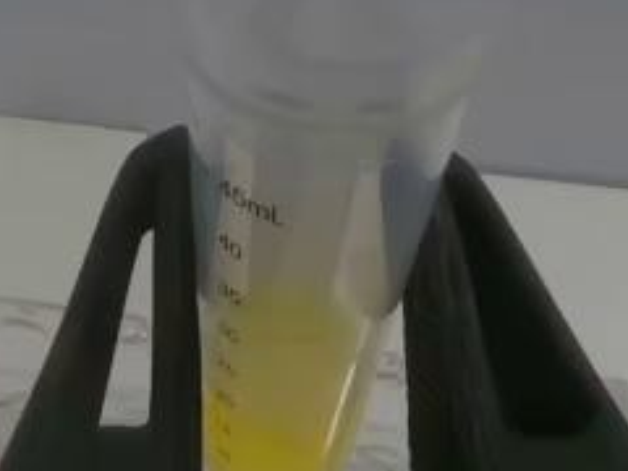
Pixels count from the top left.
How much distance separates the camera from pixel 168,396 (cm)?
8.5 cm.
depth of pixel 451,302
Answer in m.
0.098 m.
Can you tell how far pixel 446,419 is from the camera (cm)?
9.3 cm.
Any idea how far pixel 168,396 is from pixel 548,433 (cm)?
3.7 cm.
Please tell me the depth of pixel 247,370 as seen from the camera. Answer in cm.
12.2 cm.
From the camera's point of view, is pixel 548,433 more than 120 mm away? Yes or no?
No.
